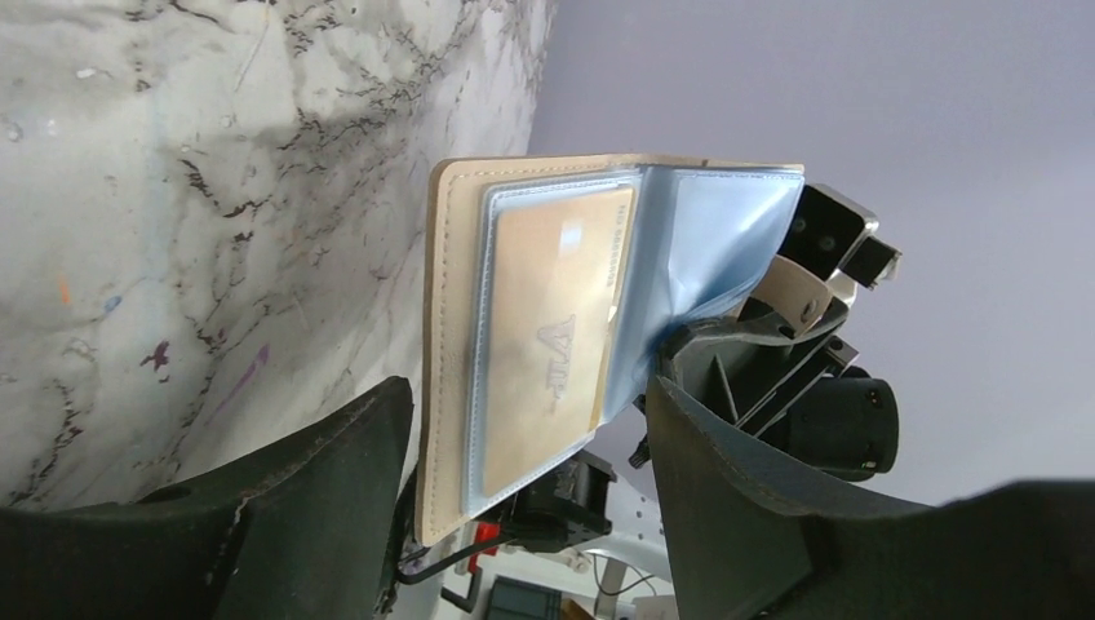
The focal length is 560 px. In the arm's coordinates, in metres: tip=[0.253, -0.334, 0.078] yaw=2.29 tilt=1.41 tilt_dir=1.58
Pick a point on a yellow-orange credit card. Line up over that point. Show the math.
Yellow-orange credit card: pixel (549, 322)
Going straight down, the gripper lands at: (278, 333)
Gap right in the image ≈ 0.019 m
Gap up in the image ≈ -0.012 m
Image right, in the arm's axes = (cos(yaw), sin(yaw)) = (cos(2.29), sin(2.29)) = (-0.659, 0.752)
Image up, in the arm's axes = (-sin(yaw), cos(yaw)) = (-0.752, -0.659)
Move = gap right · image right + gap up · image up = 0.019 · (-0.659, 0.752) + (-0.012) · (-0.752, -0.659) = (-0.003, 0.022) m
New position = tip + move = (0.253, -0.334) + (-0.003, 0.022) = (0.250, -0.312) m
Length of the move = √((-0.003)² + 0.022²) = 0.022 m
Lined up before the move (within 0.02 m)? 0.022 ≥ 0.02, so no
